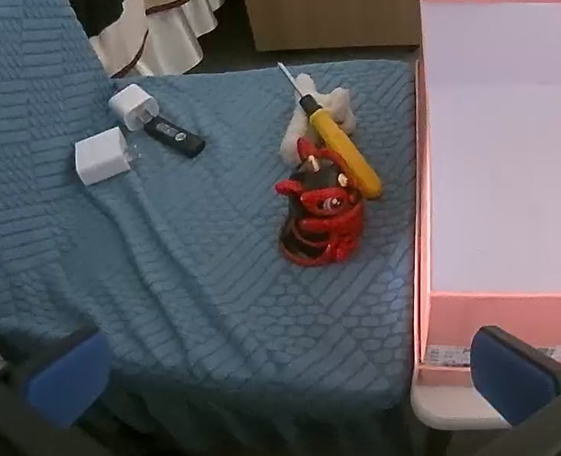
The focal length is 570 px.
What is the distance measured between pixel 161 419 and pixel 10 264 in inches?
7.94

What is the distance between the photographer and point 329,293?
44.3cm

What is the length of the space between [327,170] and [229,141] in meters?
0.187

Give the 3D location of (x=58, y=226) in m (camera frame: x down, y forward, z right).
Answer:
(0.000, 0.543, -0.225)

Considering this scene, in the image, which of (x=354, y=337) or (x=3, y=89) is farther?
(x=3, y=89)

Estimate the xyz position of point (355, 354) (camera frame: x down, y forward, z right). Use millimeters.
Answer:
(94, 406, 55)

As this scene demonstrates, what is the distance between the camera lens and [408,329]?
408 millimetres

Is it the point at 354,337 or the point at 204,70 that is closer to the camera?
the point at 354,337

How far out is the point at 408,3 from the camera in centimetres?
111.6

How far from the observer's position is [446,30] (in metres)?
0.513

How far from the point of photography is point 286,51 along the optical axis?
1288 millimetres

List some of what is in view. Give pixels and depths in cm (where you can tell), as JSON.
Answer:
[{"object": "red-and-black figurine", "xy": [320, 214], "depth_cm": 42.4}, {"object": "yellow-handled screwdriver", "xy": [343, 146]}]

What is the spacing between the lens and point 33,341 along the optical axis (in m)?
0.459

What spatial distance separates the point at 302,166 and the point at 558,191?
0.237 metres

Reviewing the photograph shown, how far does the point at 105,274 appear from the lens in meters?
0.502

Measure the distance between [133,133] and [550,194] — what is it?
440 millimetres

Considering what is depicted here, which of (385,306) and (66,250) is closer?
(385,306)

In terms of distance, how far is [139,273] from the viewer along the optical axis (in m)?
0.495
